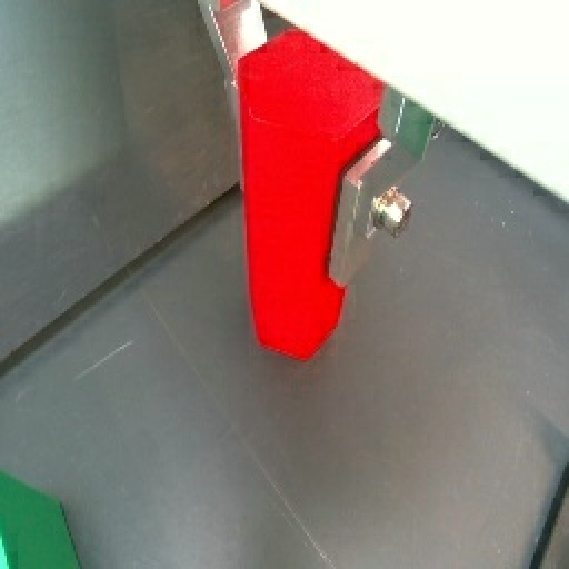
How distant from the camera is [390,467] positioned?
157mm

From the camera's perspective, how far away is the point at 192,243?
0.695ft

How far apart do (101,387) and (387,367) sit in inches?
5.66

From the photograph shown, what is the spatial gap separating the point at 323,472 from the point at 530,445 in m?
0.100

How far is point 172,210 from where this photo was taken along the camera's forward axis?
20.3 cm

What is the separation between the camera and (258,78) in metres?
0.123

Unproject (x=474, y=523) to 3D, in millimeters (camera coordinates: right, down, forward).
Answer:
(85, 76, 148)

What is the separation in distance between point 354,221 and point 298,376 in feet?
0.253

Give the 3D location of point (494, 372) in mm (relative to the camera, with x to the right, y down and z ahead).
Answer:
(114, 34, 181)

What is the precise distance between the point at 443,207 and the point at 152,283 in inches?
7.53

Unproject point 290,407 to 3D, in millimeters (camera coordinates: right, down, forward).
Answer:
(6, 44, 168)

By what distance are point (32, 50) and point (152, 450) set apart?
15.2cm

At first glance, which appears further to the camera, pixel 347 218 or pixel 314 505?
pixel 314 505

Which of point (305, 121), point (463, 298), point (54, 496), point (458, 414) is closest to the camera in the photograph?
point (305, 121)

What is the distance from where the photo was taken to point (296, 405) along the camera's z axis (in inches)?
6.66

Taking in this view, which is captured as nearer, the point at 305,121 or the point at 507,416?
the point at 305,121

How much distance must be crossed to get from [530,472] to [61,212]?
24.3cm

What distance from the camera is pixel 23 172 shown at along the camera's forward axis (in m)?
0.164

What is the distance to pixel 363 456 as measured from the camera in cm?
15.9

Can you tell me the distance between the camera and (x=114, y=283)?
0.632 ft

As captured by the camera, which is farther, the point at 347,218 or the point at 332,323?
the point at 332,323

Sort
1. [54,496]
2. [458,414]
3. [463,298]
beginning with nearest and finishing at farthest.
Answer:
[54,496] → [458,414] → [463,298]

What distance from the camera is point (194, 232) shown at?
216 millimetres
